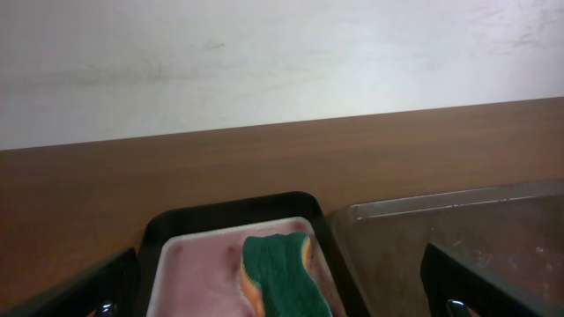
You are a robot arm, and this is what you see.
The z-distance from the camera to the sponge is 0.237 m.
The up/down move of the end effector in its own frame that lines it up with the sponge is 0.130 m down.
